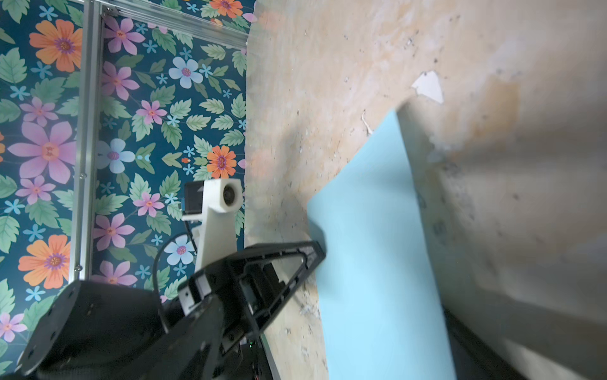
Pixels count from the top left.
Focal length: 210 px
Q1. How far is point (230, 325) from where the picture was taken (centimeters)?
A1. It's roughly 16.9 centimeters from the lens.

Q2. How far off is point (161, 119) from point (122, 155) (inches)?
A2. Approximately 5.6 inches.

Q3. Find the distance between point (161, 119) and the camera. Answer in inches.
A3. Estimated at 25.6 inches.

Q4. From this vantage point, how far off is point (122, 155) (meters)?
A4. Roughly 0.612 meters.

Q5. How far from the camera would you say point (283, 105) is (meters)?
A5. I'd estimate 0.315 meters.

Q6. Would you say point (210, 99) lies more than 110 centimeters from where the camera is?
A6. no

